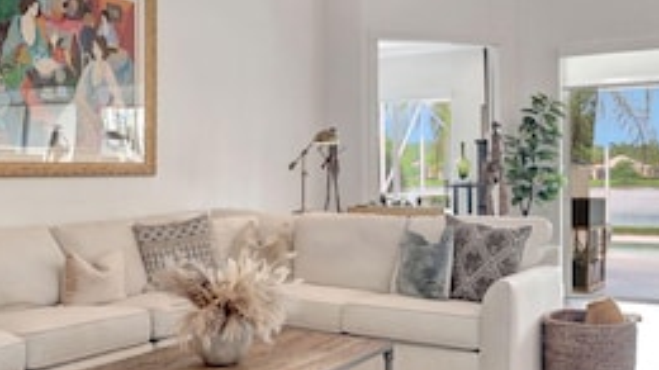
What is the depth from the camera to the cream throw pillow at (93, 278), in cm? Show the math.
Edges: (62, 278), (126, 278)
Actual span across the view ≈ 32.5 cm
Span in the image = 126 − 62 = 64 px
Focal length ≈ 780 px
Distance from the camera = focal length × actual span ÷ span in the image = 780 × 32.5 ÷ 64 = 396.1 cm
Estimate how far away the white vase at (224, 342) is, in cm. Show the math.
Edges: (199, 358), (254, 331)
Actual span across the view ≈ 21.8 cm
Span in the image = √((254 − 199)² + (358 − 331)²) = 61 px
Distance from the camera = focal length × actual span ÷ span in the image = 780 × 21.8 ÷ 61 = 278.8 cm
